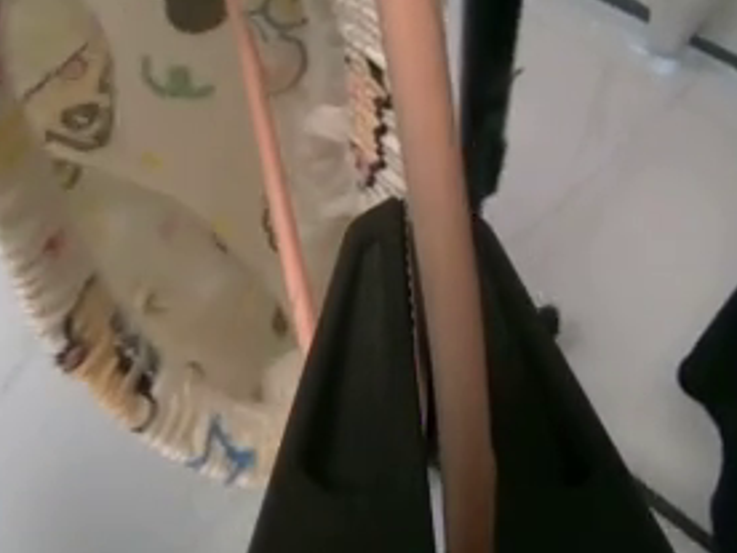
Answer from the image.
The surface at (559, 263) has a depth from the camera of 4 ft.
In this image, the depth of the surface at (642, 383) is roughly 4 ft.
Of the surface at (543, 89) and the surface at (676, 305), the shallower in depth is the surface at (676, 305).
The surface at (586, 28) lies at roughly 5 ft from the camera.
